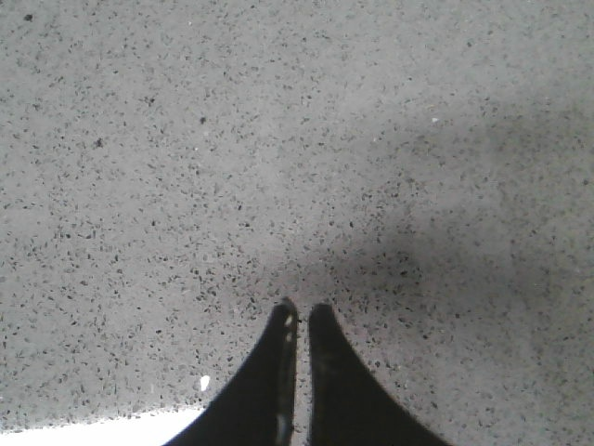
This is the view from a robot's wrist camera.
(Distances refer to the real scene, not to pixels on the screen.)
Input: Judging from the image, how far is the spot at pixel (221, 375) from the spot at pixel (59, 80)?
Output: 196 millimetres
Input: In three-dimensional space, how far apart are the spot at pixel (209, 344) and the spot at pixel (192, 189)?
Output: 87 millimetres
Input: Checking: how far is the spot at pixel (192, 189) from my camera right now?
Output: 262 millimetres
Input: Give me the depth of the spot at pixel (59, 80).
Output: 272 millimetres
